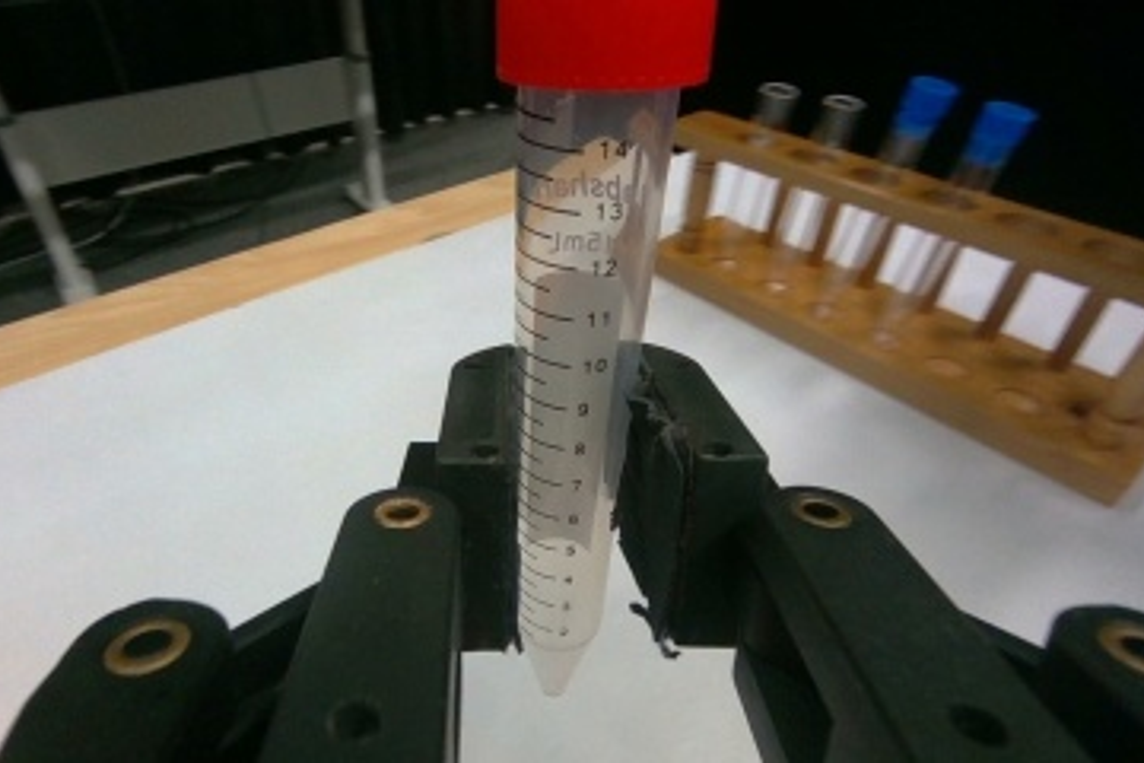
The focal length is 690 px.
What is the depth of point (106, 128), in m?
1.440
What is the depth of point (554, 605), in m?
0.098
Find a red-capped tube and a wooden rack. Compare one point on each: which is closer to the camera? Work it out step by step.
Red-capped tube: at (573, 42), depth ≈ 6.2 cm
Wooden rack: at (1072, 421), depth ≈ 27.8 cm
Comparison: 6.2 < 27.8
Answer: red-capped tube
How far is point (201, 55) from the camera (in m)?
1.679
